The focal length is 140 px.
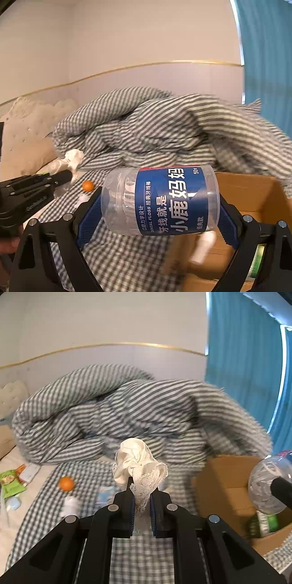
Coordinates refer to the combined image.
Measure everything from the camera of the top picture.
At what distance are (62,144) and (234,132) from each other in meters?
0.71

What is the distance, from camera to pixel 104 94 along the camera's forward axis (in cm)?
63.6

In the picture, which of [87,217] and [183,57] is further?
[183,57]

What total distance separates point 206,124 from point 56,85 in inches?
71.57

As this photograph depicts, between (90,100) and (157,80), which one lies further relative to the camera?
(90,100)

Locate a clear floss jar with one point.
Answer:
(161, 200)

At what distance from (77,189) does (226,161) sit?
63.3cm

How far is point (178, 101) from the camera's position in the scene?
1.510 ft

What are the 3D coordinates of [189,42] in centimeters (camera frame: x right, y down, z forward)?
(37.8, -98.5, 100.1)

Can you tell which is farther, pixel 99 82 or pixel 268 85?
pixel 99 82

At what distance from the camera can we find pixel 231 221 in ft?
0.22

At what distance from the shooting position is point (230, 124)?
0.34m

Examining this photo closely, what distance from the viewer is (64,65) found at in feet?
4.71

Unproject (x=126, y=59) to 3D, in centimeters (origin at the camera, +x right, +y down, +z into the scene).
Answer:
(-23.1, -92.5, 126.7)

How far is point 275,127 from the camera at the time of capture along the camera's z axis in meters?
0.36

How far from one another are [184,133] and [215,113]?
153 mm

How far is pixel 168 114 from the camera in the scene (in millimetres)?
483

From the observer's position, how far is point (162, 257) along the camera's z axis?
28.0 cm
